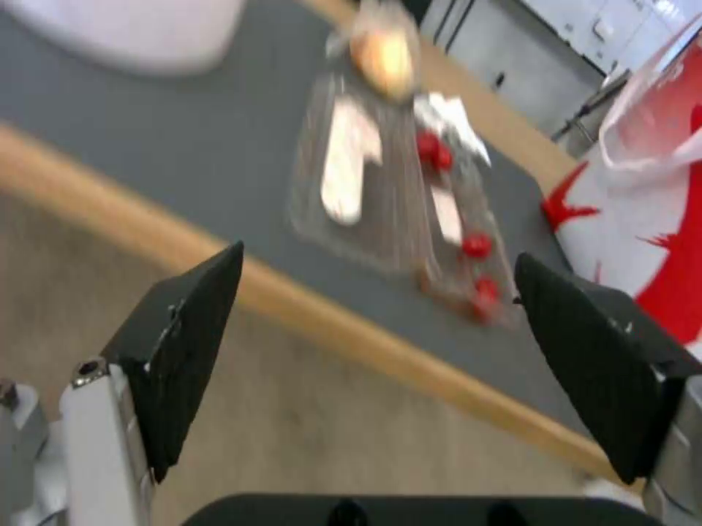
- Say the depth of point column 19, row 365.
- about 32.3 inches
- Say the depth of point column 340, row 302.
- about 9.7 inches
- Say the depth of point column 110, row 100.
- about 9.2 inches
- Say the depth of point column 447, row 434.
- about 53.3 inches
- Say the depth of point column 329, row 378.
- about 48.5 inches
- Say the depth of point column 642, row 33.
- about 105.0 inches
